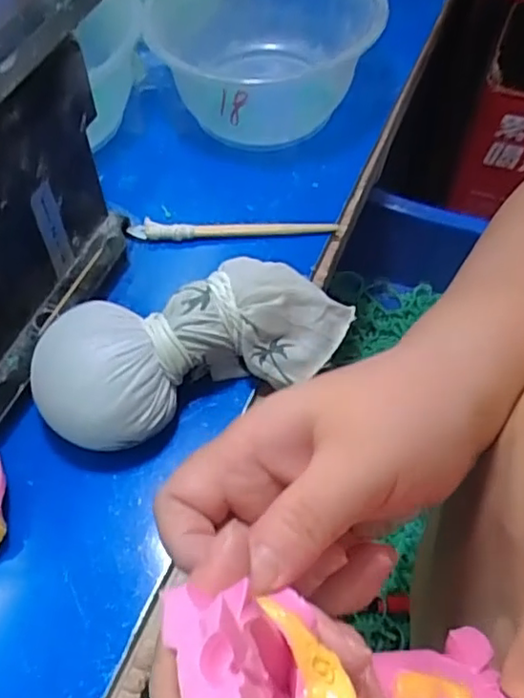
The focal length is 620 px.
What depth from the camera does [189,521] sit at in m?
0.193

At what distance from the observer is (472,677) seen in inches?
8.16

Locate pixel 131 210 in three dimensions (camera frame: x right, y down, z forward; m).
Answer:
(-0.076, -0.079, 0.359)

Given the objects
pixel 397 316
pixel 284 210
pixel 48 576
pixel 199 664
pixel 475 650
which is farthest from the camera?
pixel 397 316

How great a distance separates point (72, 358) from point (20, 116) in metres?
0.096

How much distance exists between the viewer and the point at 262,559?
16.9 centimetres

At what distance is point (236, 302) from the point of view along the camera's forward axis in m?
0.275

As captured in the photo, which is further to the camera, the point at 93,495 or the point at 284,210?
the point at 284,210

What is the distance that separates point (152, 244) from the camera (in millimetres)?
346

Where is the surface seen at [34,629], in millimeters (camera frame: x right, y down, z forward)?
(-89, 110, 231)

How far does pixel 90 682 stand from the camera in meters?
0.222

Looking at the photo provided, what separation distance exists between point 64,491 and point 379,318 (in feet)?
0.962

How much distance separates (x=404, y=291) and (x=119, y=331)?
29.8 cm

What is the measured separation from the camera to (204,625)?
12.7 centimetres

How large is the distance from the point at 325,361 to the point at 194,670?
0.618ft

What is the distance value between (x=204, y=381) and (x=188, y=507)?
0.105m

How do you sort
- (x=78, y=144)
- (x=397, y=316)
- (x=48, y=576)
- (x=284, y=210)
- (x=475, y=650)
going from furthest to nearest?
(x=397, y=316)
(x=284, y=210)
(x=78, y=144)
(x=48, y=576)
(x=475, y=650)

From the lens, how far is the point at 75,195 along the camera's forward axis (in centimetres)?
30.3

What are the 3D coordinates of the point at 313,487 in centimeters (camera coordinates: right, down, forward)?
(1.4, 3.9, 17.4)

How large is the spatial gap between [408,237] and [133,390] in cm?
29.0

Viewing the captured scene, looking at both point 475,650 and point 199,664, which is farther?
point 475,650

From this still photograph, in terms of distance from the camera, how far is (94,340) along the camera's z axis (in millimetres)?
255
